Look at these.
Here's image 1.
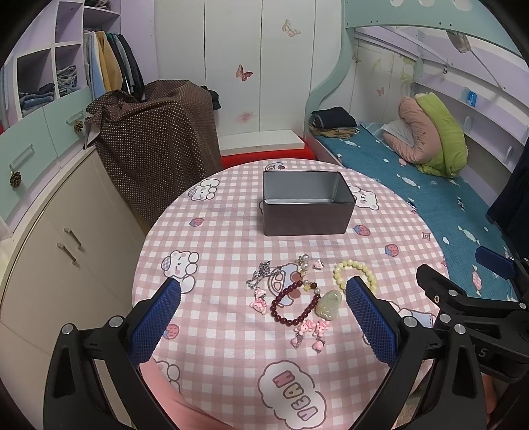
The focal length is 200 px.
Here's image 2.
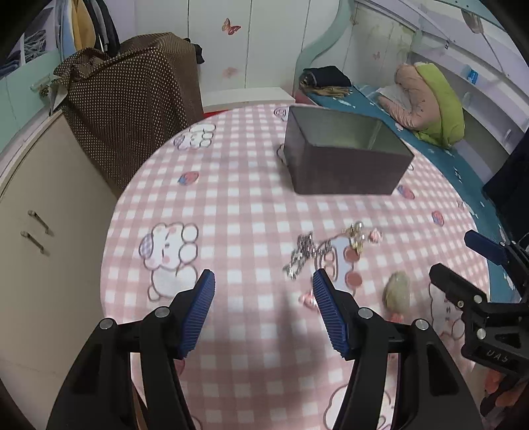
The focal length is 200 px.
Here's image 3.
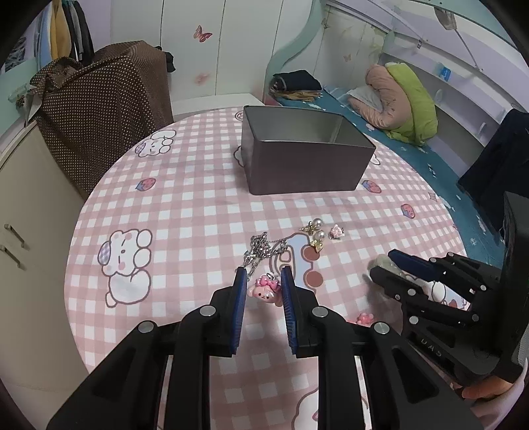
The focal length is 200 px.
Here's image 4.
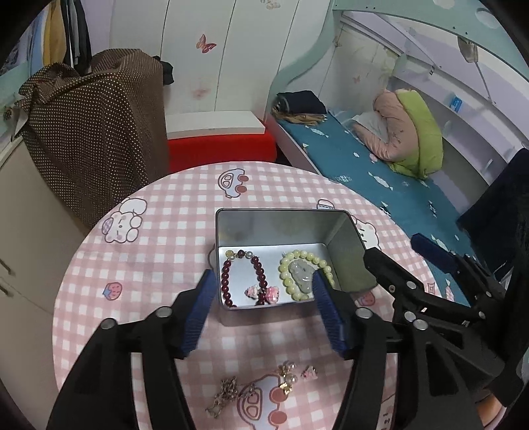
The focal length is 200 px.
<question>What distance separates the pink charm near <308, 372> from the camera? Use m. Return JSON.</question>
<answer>{"answer_m": 0.159}</answer>
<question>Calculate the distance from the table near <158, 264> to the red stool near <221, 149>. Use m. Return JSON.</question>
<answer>{"answer_m": 1.068}</answer>
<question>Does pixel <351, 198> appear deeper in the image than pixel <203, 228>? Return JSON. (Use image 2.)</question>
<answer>{"answer": true}</answer>
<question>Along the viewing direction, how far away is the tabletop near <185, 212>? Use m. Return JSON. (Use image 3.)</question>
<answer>{"answer_m": 0.198}</answer>
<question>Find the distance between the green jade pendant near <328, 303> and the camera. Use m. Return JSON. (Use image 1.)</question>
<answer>{"answer_m": 0.241}</answer>
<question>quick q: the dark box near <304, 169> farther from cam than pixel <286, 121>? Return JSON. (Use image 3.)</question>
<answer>{"answer": false}</answer>
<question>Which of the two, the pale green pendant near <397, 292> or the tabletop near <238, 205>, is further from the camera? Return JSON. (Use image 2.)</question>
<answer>{"answer": "tabletop"}</answer>
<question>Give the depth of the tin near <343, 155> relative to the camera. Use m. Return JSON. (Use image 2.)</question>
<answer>{"answer_m": 0.183}</answer>
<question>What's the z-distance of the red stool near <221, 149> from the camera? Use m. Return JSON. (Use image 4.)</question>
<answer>{"answer_m": 1.148}</answer>
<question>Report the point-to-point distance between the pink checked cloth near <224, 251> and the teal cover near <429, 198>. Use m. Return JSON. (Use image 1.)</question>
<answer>{"answer_m": 1.176}</answer>
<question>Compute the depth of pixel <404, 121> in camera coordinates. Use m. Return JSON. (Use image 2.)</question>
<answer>{"answer_m": 1.047}</answer>
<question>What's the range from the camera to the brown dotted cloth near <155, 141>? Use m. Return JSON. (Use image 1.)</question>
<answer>{"answer_m": 0.731}</answer>
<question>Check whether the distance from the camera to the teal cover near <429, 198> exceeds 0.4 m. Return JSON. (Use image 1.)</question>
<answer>{"answer": true}</answer>
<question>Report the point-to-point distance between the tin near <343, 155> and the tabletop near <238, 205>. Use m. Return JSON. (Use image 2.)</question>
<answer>{"answer_m": 0.120}</answer>
